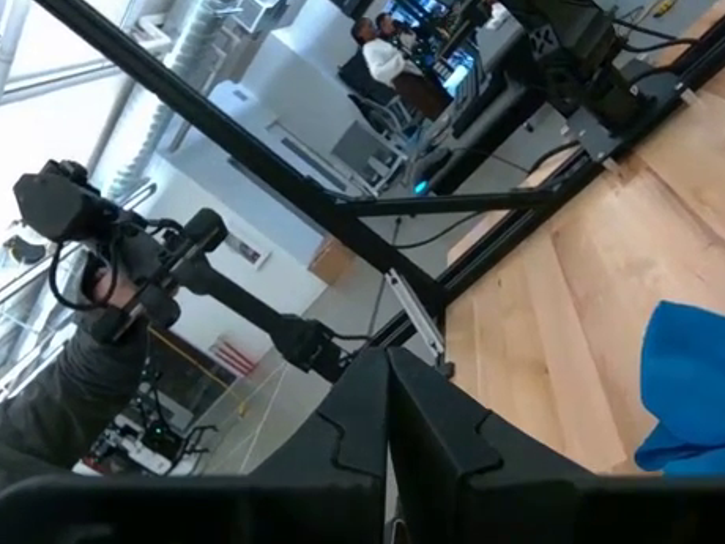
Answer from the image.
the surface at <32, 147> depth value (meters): 3.4
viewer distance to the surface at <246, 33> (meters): 4.3
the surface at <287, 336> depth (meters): 0.9
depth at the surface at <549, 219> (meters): 0.7
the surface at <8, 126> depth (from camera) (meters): 3.1
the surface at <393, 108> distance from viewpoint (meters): 4.4
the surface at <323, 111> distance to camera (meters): 4.6
